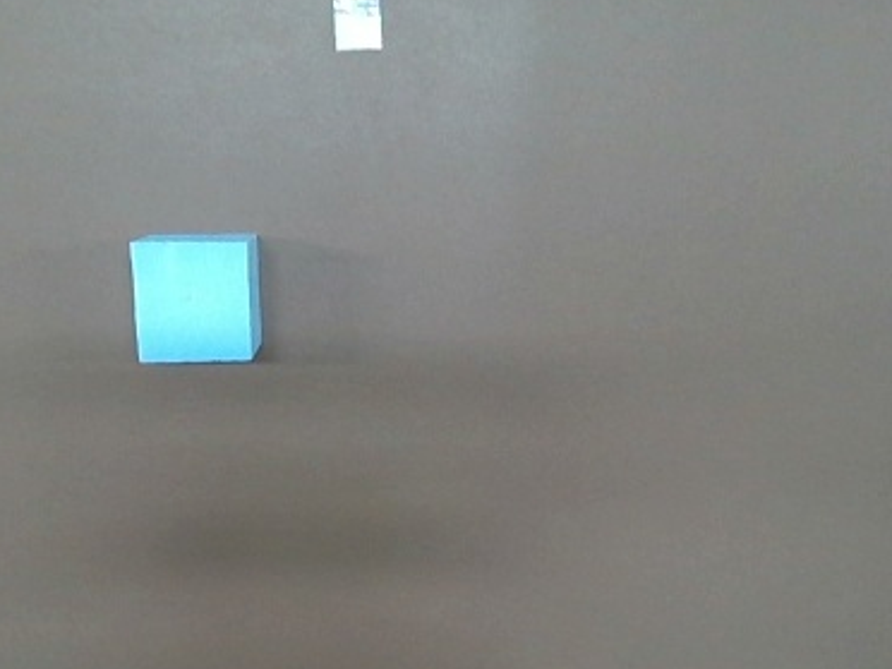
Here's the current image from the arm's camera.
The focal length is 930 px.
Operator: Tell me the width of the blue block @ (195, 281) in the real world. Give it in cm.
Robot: 6 centimeters
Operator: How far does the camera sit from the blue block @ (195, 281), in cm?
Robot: 48 centimeters
